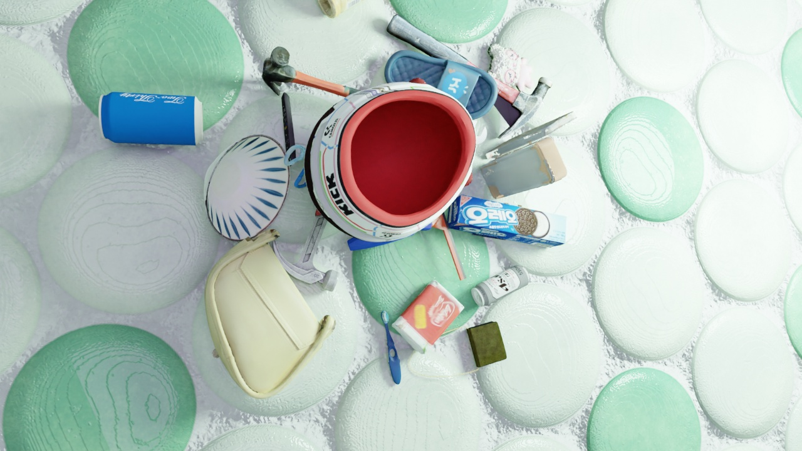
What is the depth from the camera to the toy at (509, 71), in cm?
113.9
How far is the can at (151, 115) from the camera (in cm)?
91.5
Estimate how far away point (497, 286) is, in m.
1.05
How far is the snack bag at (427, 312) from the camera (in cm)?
102.7
